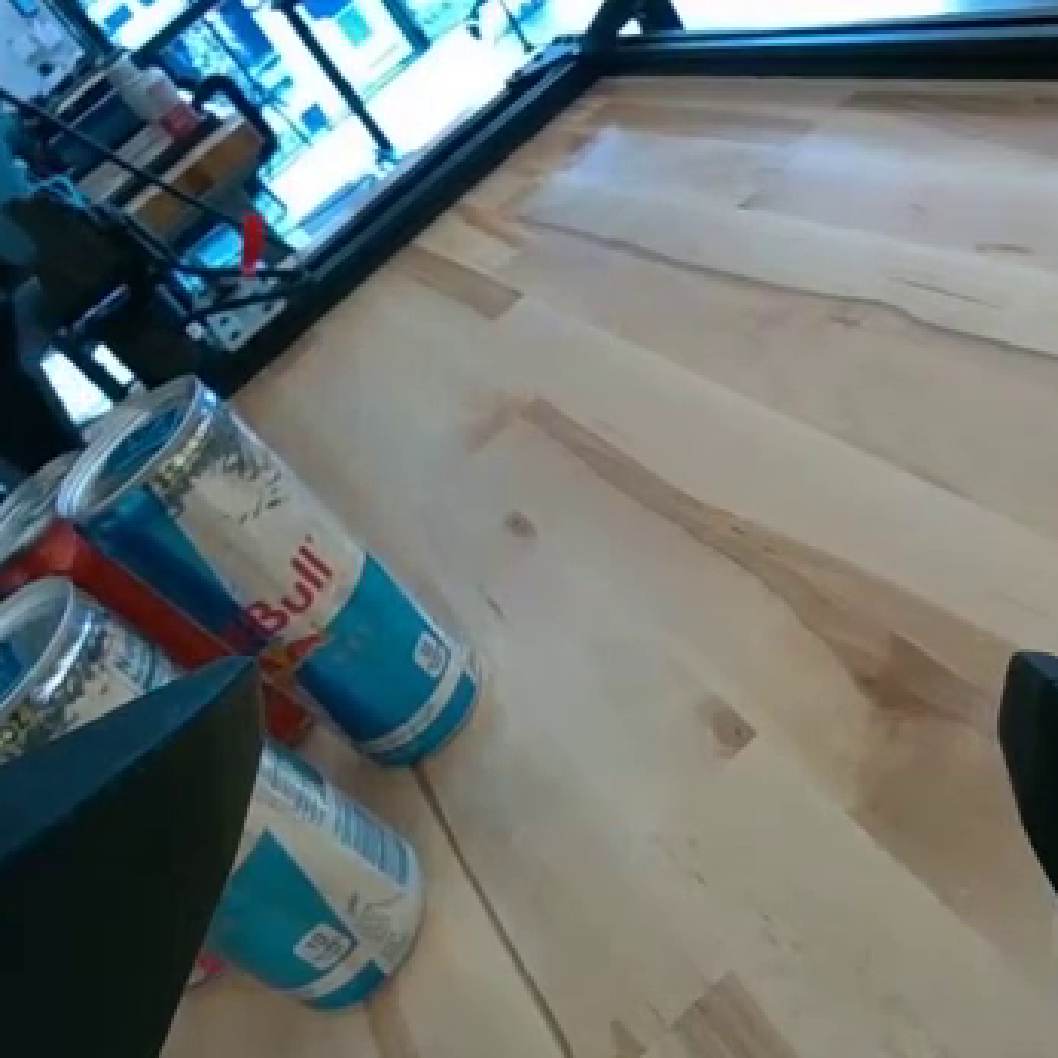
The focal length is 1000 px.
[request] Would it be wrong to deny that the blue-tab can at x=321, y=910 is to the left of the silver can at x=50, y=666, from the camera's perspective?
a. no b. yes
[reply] a. no
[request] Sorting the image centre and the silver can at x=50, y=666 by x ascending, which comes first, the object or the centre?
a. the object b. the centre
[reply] a. the object
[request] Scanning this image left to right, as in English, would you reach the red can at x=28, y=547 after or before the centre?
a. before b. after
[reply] a. before
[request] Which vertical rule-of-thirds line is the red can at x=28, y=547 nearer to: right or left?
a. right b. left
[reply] b. left
